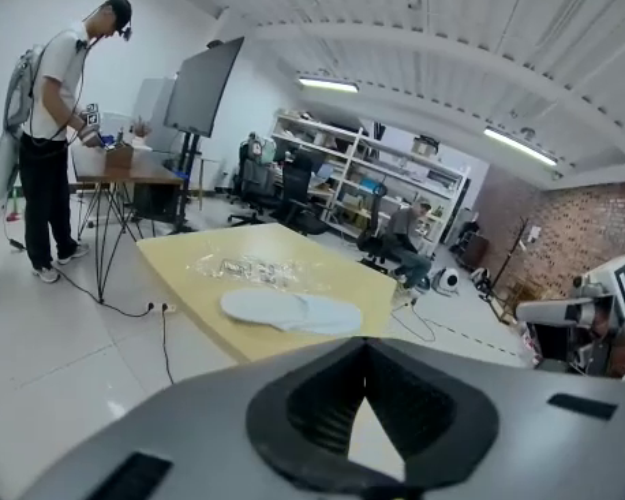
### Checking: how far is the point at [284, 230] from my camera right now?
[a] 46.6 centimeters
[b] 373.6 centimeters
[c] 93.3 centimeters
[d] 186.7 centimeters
c

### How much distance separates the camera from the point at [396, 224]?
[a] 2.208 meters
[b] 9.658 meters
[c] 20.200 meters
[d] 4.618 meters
a

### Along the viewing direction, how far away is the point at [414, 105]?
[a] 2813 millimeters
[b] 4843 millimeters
a

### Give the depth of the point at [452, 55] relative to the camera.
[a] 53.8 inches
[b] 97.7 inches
a

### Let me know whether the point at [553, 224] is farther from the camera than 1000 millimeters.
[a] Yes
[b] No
a

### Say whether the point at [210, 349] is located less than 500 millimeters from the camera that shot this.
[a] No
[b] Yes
a

